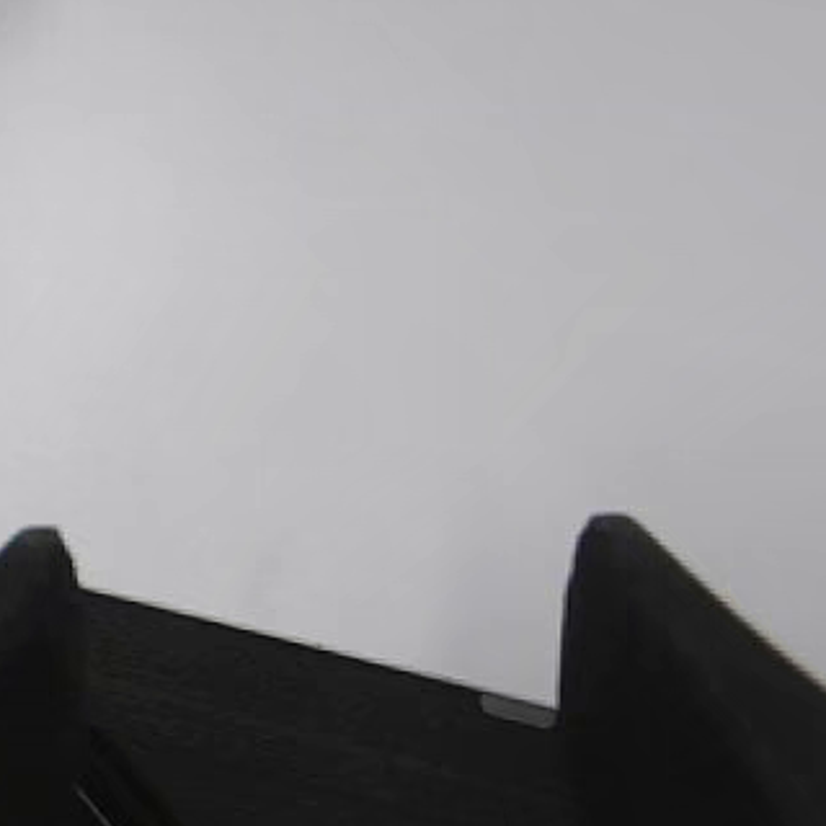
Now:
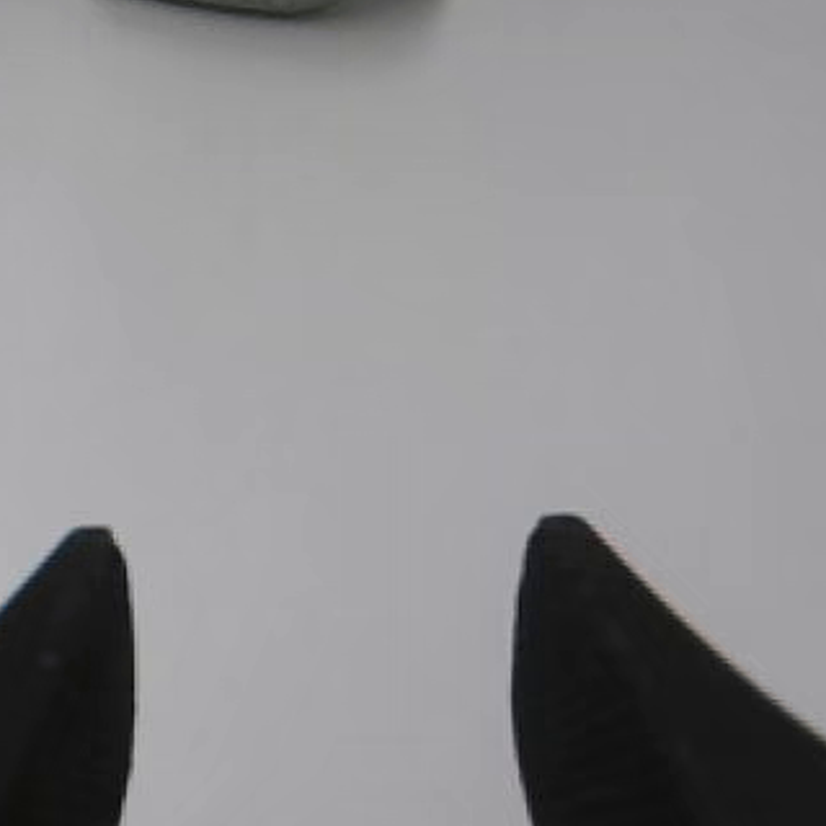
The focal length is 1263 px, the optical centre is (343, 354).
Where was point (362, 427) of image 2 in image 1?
[501, 75]
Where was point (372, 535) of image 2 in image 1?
[495, 217]
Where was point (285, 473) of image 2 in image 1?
[401, 125]
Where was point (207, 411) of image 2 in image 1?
[315, 31]
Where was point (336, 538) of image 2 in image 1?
[453, 215]
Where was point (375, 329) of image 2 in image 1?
out of view
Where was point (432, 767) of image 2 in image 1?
[526, 496]
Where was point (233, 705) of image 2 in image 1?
[314, 398]
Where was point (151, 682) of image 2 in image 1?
[224, 359]
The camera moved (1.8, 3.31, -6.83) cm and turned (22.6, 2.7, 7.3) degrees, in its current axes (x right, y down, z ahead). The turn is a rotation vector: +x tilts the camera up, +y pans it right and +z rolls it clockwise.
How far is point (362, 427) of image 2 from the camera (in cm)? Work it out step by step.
Same point in image 1: (501, 75)
Lens distortion: small
With the camera's turn undone = (501, 75) rotated by (-22.6, -2.7, -7.3) degrees = (435, 565)
Shift in y = 565 - 427 = 138 px
Pixels from centre = 565 - 354 = 211 px
Depth = (focal length · move down - pixels from centre · move ahead) / shift = (1263 · 3.31 - 211 · (-6.83)) / 138 = (4180.53 - (-1441.13)) / 138 = 5621.66 / 138 = 40.7 cm
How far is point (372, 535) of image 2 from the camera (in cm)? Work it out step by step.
Same point in image 1: (495, 217)
Lens distortion: small
With the camera's turn undone = (495, 217) rotated by (-22.6, -2.7, -7.3) degrees = (452, 709)
Shift in y = 709 - 535 = 174 px
Pixels from centre = 709 - 354 = 355 px
Depth = (focal length · move down - pixels from centre · move ahead) / shift = (1263 · 3.31 - 355 · (-6.83)) / 174 = (4180.53 - (-2424.65)) / 174 = 6605.18 / 174 = 38.0 cm
